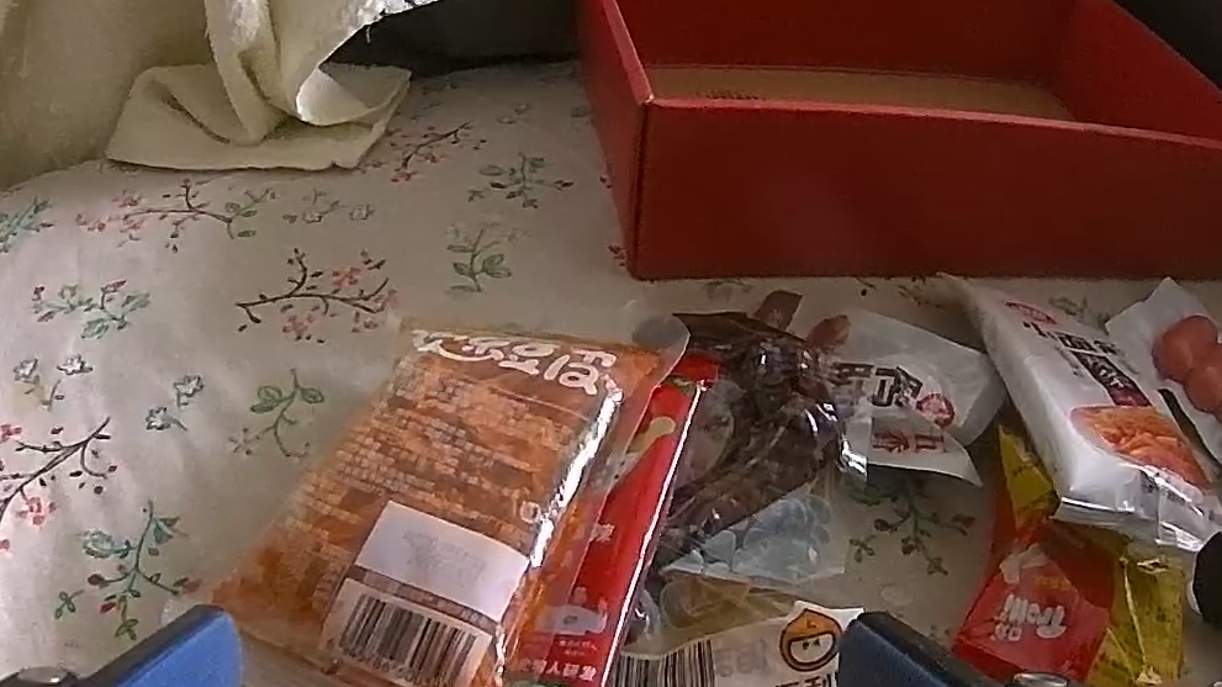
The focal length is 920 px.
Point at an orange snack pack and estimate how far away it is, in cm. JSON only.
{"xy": [391, 596], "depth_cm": 19.8}
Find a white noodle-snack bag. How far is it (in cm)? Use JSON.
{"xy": [1123, 469], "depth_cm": 19.8}
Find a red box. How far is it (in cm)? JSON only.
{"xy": [918, 146], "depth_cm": 28.0}
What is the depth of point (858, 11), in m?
0.420
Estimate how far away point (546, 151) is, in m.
0.379
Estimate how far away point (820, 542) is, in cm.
24.3
